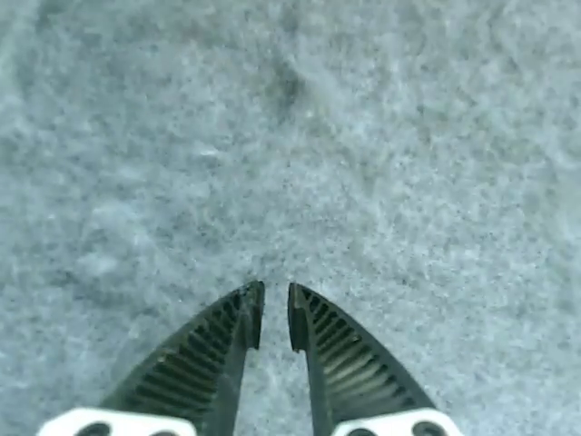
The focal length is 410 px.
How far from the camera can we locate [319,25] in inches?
5.66

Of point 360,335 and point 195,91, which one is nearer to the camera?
point 360,335

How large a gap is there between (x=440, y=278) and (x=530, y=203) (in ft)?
0.140

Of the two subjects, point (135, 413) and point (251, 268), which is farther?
point (251, 268)

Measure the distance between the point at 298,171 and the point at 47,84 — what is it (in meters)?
0.085

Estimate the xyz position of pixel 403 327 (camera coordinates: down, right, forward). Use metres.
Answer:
(0.036, 0.035, 0.137)

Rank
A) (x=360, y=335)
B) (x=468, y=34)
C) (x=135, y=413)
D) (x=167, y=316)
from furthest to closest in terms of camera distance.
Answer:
(x=468, y=34) > (x=167, y=316) > (x=360, y=335) > (x=135, y=413)

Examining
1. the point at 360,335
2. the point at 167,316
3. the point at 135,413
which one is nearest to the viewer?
the point at 135,413

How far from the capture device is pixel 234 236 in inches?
5.24

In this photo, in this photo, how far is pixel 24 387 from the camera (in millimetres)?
121

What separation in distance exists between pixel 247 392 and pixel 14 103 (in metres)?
0.117

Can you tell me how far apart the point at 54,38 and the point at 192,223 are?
0.247ft

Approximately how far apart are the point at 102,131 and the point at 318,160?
70 mm

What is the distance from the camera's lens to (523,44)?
0.152 m

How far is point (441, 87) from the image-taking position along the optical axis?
0.146 meters

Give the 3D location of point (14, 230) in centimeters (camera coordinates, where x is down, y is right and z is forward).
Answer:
(0.4, -8.7, 12.5)

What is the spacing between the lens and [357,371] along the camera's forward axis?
0.303ft

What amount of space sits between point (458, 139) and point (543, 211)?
0.040 meters

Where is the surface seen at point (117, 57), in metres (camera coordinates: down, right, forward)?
(-0.053, -0.060, 0.135)

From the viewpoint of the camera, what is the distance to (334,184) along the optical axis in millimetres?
138

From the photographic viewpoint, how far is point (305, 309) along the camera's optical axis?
113 mm

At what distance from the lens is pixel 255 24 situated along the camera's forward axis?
0.141 m

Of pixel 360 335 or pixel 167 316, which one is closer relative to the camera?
pixel 360 335
